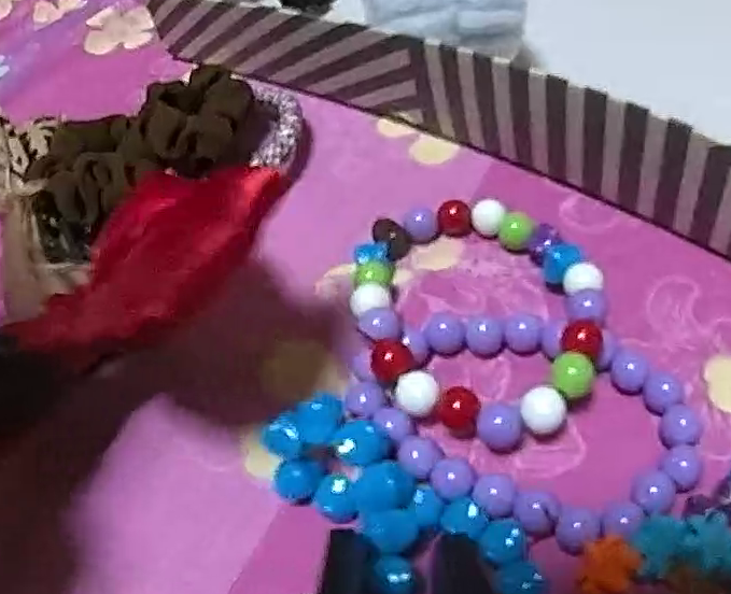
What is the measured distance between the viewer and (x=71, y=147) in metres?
0.20

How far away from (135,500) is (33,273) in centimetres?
6.7

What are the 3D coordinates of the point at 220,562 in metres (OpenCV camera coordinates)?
(-0.032, 0.057, 0.132)

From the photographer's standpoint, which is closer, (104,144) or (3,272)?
(3,272)

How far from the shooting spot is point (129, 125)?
20.6 centimetres

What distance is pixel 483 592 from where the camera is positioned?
9.5cm

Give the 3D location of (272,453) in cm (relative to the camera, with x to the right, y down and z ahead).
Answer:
(-2.1, 3.5, 14.6)

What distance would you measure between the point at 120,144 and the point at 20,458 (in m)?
0.10

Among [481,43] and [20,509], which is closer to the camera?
[20,509]

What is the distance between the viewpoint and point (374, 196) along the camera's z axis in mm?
194

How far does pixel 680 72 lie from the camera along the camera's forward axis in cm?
20.7

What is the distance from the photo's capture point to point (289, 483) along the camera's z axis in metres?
0.14

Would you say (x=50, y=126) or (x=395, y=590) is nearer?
(x=395, y=590)

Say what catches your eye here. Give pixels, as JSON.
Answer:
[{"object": "mixed-colour bead bracelet", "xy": [472, 314]}, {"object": "blue bead bracelet", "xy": [375, 486]}, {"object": "purple bead bracelet", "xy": [525, 443]}]

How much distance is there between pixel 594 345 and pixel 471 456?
0.118ft

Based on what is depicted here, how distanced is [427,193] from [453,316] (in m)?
0.05

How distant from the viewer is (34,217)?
0.566 feet

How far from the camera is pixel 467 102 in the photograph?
0.18 m
